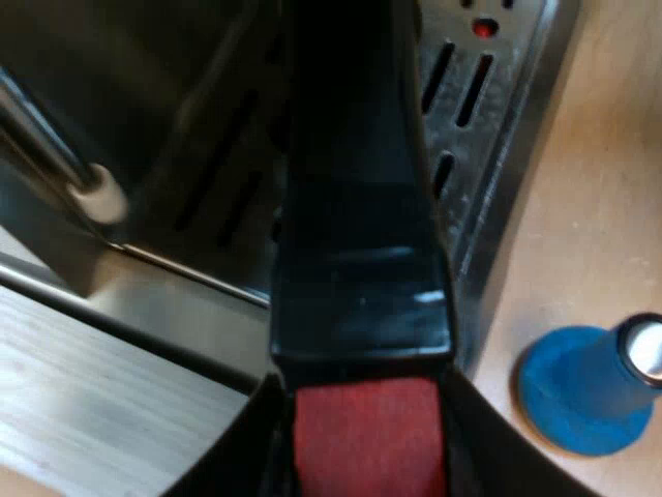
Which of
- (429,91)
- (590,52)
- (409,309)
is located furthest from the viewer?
(590,52)

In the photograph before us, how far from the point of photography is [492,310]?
0.893 feet

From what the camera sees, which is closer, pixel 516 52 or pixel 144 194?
pixel 144 194

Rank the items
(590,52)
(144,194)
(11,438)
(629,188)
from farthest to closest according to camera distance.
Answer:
1. (590,52)
2. (629,188)
3. (144,194)
4. (11,438)

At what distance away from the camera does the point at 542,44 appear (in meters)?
0.258

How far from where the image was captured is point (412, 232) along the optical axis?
90 mm

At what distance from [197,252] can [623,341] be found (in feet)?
0.472

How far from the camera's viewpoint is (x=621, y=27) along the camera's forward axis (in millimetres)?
332

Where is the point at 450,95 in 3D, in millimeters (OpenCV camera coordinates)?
(44, -66, 248)

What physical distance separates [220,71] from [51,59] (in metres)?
0.094

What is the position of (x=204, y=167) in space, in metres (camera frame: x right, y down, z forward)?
(-0.050, -0.036, 0.235)

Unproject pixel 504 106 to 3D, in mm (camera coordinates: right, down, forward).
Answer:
(64, -62, 246)

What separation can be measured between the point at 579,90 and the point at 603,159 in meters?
0.041

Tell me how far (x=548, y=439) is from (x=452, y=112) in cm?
13.3

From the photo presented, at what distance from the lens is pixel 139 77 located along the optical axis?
0.203 meters

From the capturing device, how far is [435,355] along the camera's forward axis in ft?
0.272

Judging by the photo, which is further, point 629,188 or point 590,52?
point 590,52

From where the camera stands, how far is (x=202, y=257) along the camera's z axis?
221 mm

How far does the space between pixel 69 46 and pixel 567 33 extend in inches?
7.81

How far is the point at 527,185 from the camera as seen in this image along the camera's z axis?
296 millimetres

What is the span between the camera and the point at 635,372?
0.193 meters

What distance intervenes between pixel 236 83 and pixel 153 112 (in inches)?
1.69
